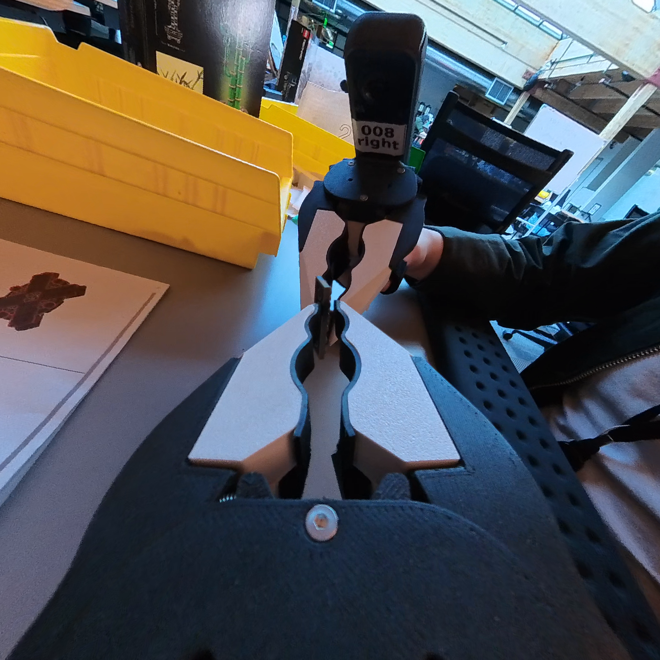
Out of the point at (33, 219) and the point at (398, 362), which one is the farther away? point at (33, 219)
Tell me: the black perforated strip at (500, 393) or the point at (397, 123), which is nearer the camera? point at (397, 123)
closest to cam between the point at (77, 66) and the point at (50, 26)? point at (77, 66)
